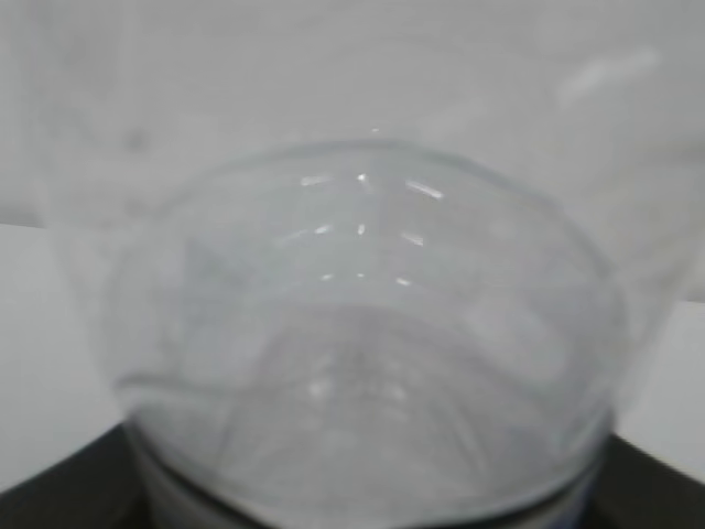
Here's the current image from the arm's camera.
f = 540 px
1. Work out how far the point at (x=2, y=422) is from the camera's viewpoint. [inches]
9.4
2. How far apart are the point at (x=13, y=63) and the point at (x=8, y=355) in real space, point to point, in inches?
7.0
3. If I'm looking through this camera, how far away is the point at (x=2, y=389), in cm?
25.5
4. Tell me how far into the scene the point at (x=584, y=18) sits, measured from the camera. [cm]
29.3
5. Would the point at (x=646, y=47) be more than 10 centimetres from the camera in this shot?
yep
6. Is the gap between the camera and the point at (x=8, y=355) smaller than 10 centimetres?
nope
